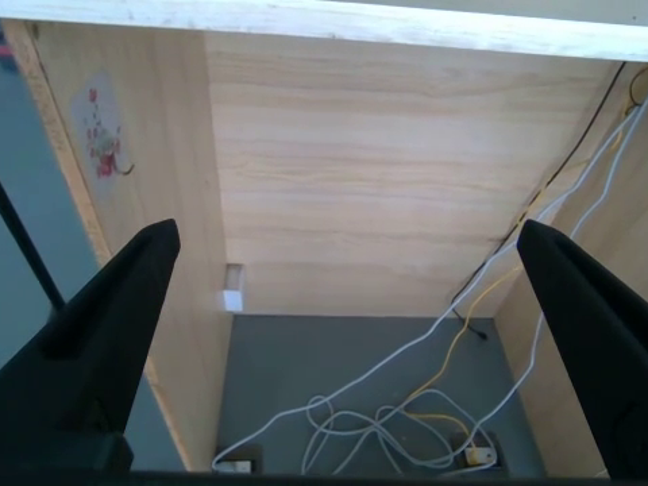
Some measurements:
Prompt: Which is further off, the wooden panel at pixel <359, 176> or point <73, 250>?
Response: Point <73, 250>

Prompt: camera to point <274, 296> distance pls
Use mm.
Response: 1186 millimetres

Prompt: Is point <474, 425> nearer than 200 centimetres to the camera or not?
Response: Yes

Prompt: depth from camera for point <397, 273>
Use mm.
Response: 1152 millimetres

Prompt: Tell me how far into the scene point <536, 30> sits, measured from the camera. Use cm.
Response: 21.7 centimetres

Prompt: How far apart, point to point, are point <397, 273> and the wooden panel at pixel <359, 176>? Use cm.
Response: 32.7 centimetres

